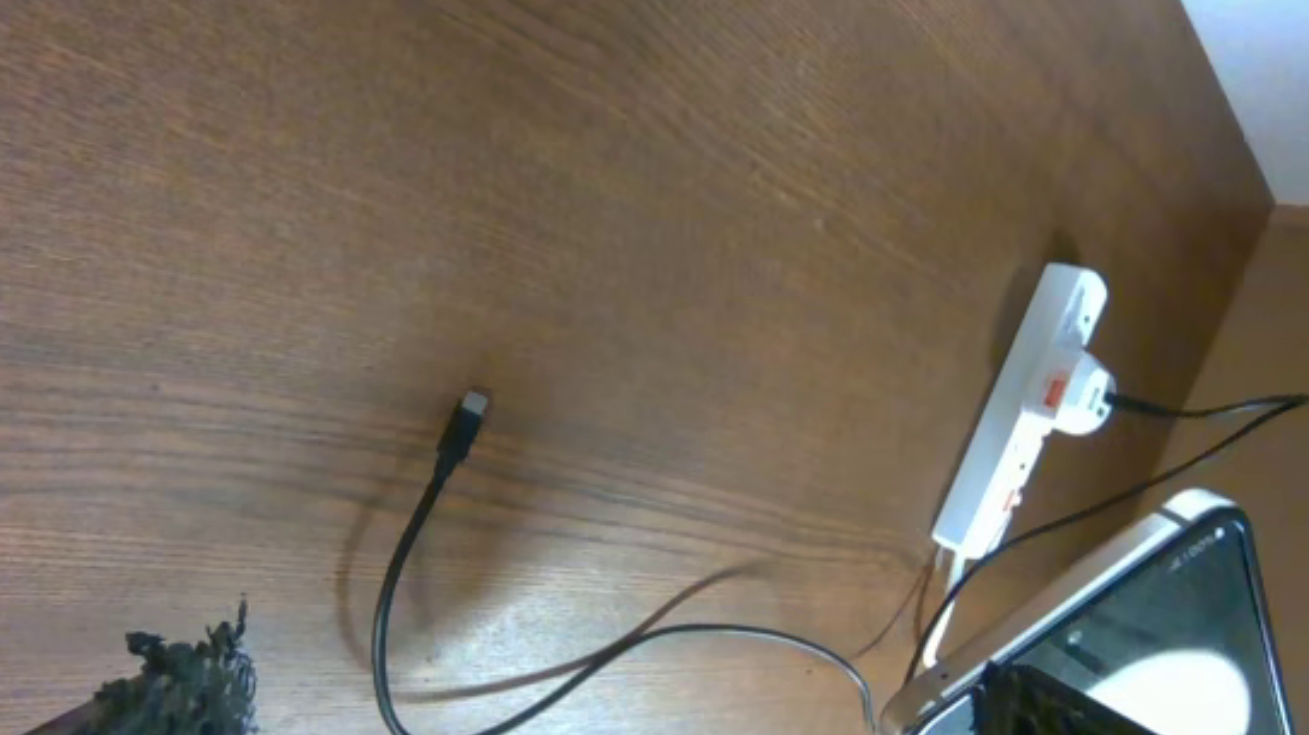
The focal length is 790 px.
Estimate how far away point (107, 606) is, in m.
0.23
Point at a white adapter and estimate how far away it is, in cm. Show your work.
Location: (1052, 386)
Edge pixels: (983, 556), (1101, 284)
Size in pixels = √((1101 - 983)² + (556 - 284)²) = 296 px
Actual size ≈ 20.2 cm
Distance from the camera = focal length × actual size / size in pixels = 790 × 20.2 / 296 = 53.9 cm
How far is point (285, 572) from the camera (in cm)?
26.6
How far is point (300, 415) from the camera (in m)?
0.25
